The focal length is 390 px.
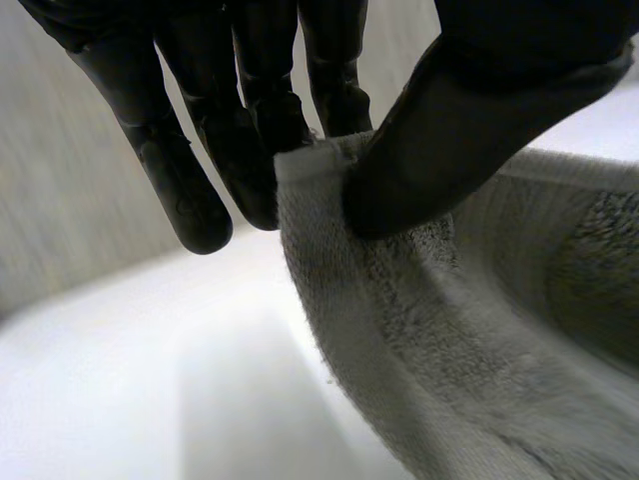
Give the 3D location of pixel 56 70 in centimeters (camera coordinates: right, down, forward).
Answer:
(-32.2, -21.1, 47.4)

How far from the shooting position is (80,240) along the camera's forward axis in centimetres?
54.7

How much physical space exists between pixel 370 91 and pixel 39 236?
1.720 ft

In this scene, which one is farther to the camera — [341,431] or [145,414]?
[145,414]

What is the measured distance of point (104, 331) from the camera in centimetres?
43.6

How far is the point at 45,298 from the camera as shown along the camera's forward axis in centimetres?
55.7

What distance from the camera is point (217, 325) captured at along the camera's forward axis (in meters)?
0.39

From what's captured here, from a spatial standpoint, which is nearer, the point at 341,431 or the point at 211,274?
the point at 341,431

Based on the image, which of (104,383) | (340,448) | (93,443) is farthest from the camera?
(104,383)

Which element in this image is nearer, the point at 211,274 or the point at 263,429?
the point at 263,429

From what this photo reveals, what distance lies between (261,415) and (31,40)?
0.50 meters

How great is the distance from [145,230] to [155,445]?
36.9 centimetres

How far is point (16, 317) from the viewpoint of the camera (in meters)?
0.54

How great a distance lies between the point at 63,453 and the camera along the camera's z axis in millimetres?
285

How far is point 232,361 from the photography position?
330 mm

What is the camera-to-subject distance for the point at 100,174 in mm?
528

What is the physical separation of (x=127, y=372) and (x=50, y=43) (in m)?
0.40

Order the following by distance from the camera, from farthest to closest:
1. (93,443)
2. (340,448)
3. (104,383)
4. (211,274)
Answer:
(211,274)
(104,383)
(93,443)
(340,448)

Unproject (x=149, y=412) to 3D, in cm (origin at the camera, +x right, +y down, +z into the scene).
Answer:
(-13.2, 13.1, 30.1)

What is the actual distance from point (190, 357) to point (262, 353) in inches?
2.80

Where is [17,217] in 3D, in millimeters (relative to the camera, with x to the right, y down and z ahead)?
(-400, -34, 513)

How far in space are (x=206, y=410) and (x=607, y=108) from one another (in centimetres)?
80.3

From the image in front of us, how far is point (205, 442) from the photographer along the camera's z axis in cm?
26.2
